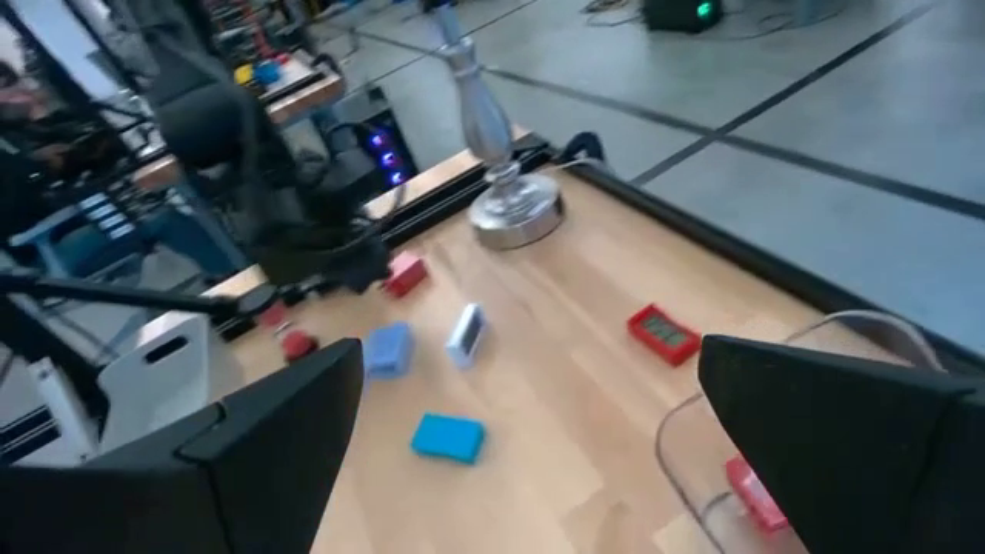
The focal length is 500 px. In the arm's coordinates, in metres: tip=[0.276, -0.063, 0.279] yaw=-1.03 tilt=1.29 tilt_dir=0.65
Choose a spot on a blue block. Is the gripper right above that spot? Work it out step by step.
Blue block: pixel (450, 436)
Going straight down, the gripper lands: below the image
Offset right in the image ≈ -0.147 m
Offset up in the image ≈ 0.190 m
Image right, in the arm's axes = (cos(yaw), sin(yaw)) = (cos(-1.03), sin(-1.03)) = (0.515, -0.857)
Image up, in the arm's axes = (-sin(yaw), cos(yaw)) = (0.857, 0.515)
Move = offset right × image right + offset up × image up = -0.147 × (0.515, -0.857) + 0.190 × (0.857, 0.515) = (0.087, 0.224) m
New position = tip + move = (0.276, -0.063) + (0.087, 0.224) = (0.363, 0.161) m
Distance to move = √(0.087² + 0.224²) = 0.240 m
Lined up (within 0.02 m)? 0.240 ≥ 0.02, so no
